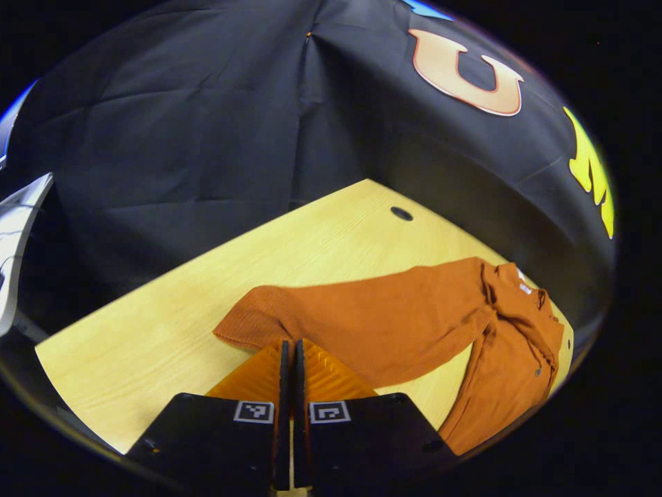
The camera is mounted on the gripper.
From this vantage point, how far off is the point at column 292, row 253?

Close to 24.7 cm.

between the point at column 218, row 353 and the point at column 326, row 386 which is further from camera

The point at column 218, row 353 is farther.

Depth to the point at column 303, row 390, please.

The point at column 303, row 390 sits about 7.9 cm away.

Please determine whether the point at column 380, row 281 is closer to the camera than the point at column 151, row 386. (yes/no)

No

Give me the depth of the point at column 244, row 375.

Its depth is about 8.6 cm.

